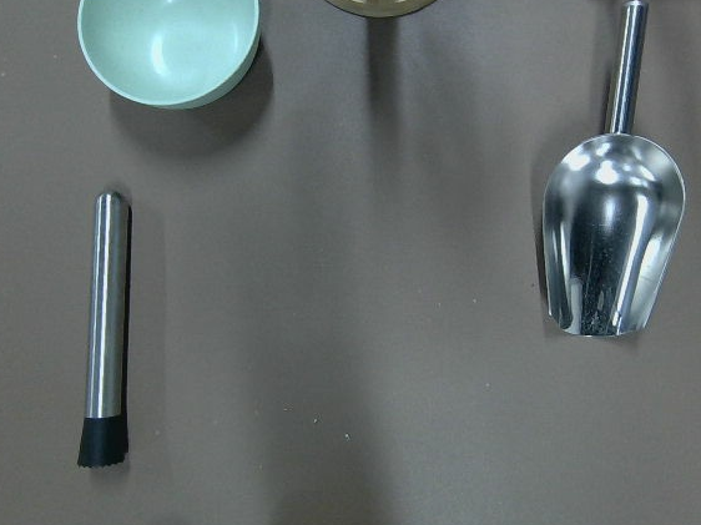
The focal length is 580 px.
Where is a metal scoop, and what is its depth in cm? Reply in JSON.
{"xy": [614, 196], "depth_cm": 41.1}
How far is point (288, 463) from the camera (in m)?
0.439
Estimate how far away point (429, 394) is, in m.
0.438
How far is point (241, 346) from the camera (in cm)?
44.9
